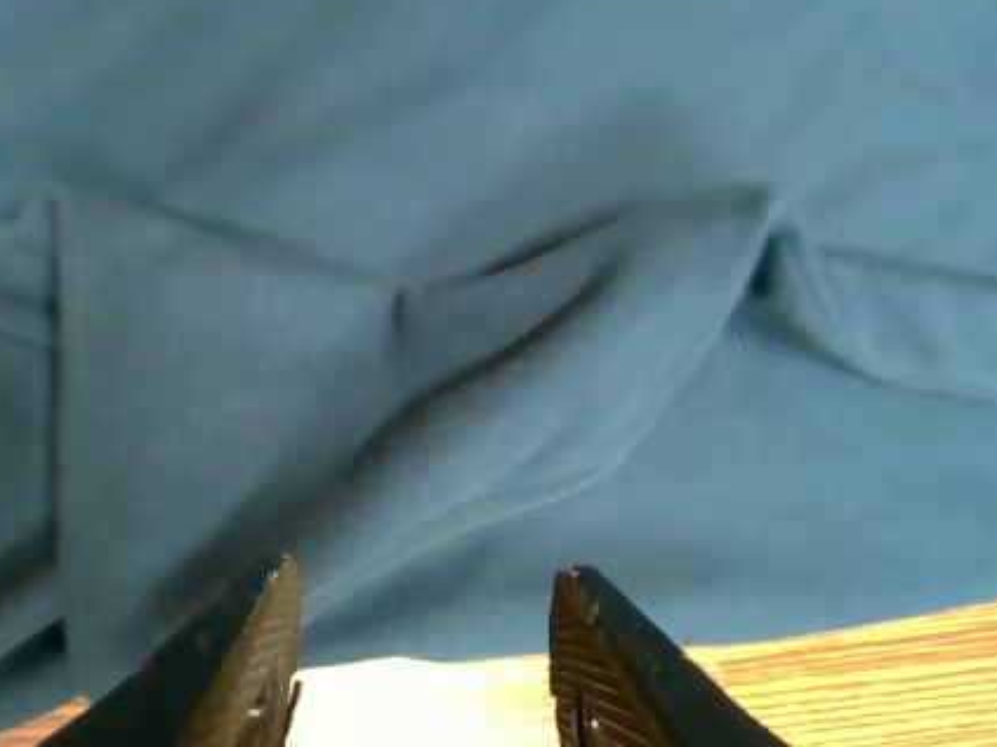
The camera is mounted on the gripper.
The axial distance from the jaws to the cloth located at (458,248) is 161 mm.
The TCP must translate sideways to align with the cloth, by 9 mm right.
